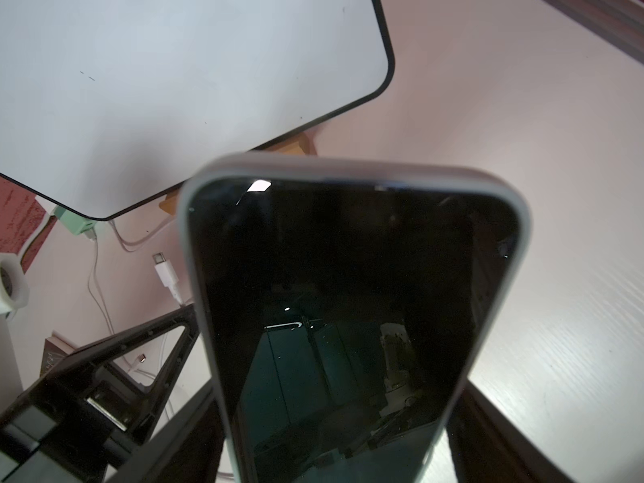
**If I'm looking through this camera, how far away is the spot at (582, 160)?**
That's 8.3 inches.

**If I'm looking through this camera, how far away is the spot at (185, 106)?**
That's 9.6 inches.

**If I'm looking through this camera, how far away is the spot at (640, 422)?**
That's 7.6 inches.

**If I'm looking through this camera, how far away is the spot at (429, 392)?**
That's 3.4 inches.

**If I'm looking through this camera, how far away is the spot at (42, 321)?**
That's 21.1 inches.

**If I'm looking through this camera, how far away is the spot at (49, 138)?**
That's 10.7 inches.

